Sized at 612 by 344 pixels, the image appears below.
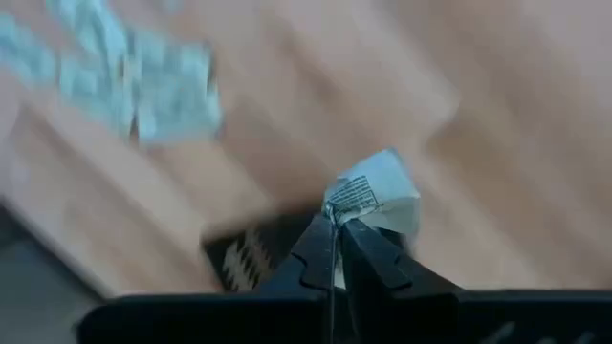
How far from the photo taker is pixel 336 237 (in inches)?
3.55

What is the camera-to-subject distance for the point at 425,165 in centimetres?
20.1

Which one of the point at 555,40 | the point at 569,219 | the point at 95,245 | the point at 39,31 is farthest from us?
the point at 95,245

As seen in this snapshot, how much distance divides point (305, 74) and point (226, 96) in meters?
0.06

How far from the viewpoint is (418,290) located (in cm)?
5.9

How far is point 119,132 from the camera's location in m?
0.23

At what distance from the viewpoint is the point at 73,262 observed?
0.28 metres

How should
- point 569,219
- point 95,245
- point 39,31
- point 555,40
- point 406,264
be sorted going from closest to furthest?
point 406,264 → point 555,40 → point 569,219 → point 39,31 → point 95,245

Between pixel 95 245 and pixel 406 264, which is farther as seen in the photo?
pixel 95 245

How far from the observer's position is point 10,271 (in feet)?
0.97

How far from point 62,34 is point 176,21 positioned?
0.09 m

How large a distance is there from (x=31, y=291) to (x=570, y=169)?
1.508ft

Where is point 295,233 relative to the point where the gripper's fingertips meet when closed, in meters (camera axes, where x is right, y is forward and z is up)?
(-0.023, 0.117, -0.026)

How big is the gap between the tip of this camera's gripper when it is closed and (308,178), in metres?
0.11

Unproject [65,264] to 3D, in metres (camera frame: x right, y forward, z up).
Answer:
(-0.227, 0.283, -0.084)

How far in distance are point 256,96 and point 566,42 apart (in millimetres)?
179

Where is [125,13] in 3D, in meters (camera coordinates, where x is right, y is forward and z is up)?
(-0.122, 0.203, 0.104)

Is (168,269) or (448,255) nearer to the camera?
(448,255)

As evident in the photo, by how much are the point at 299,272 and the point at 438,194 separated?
0.16 meters

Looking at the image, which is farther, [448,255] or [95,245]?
[95,245]

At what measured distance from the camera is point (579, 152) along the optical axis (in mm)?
182

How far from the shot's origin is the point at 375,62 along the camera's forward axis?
0.613 ft

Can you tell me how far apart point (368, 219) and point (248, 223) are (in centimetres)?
14.0

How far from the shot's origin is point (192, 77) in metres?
0.21

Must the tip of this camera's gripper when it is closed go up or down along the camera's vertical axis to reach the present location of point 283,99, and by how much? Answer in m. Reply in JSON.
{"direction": "up", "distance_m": 0.066}

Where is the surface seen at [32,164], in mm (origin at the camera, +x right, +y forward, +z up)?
(-231, 254, 6)

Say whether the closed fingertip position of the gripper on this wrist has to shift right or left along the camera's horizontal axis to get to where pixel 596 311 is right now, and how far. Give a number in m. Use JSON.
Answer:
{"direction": "right", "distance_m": 0.023}
